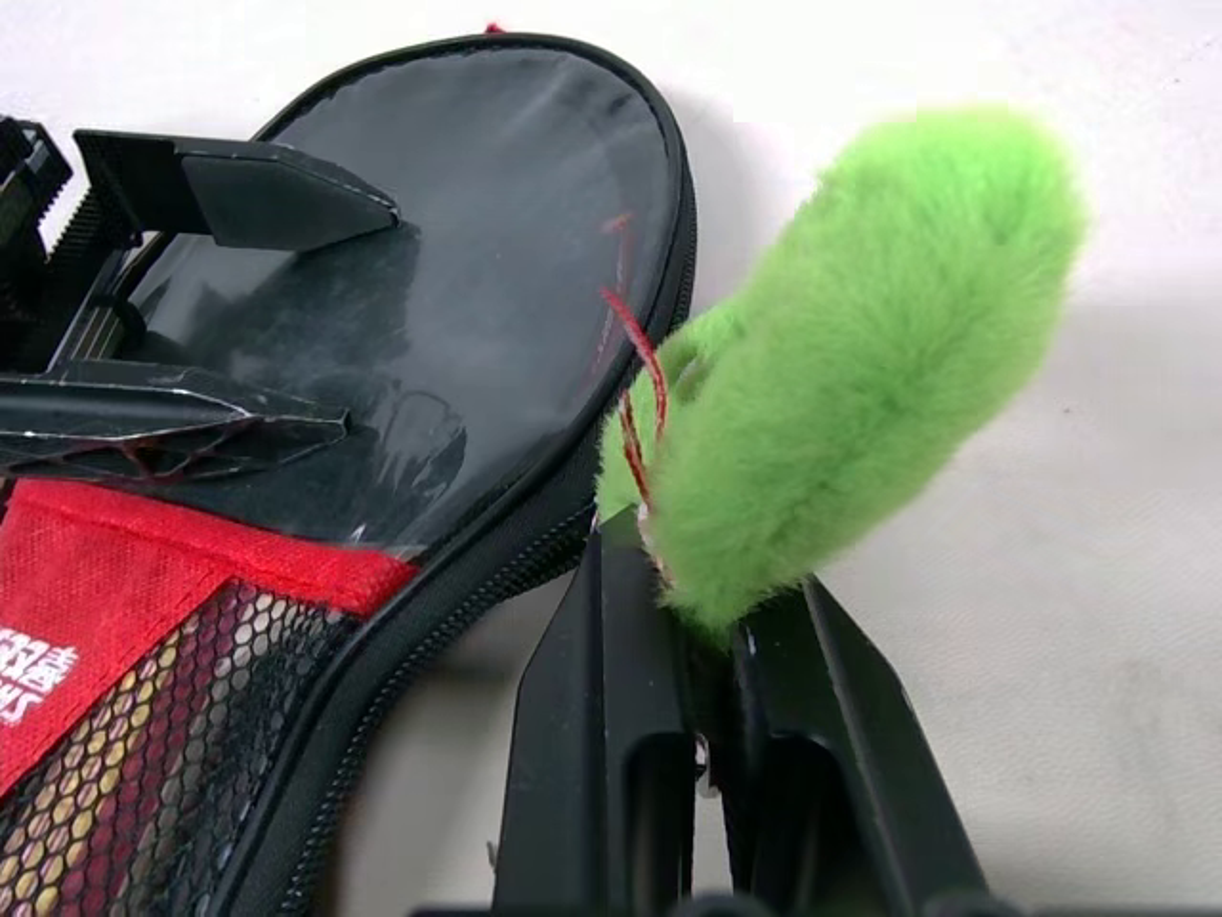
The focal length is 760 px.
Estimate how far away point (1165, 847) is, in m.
0.101
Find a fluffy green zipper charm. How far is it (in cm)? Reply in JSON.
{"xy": [860, 342], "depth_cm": 5.8}
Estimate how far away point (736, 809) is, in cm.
6.5
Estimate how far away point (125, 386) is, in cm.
13.5
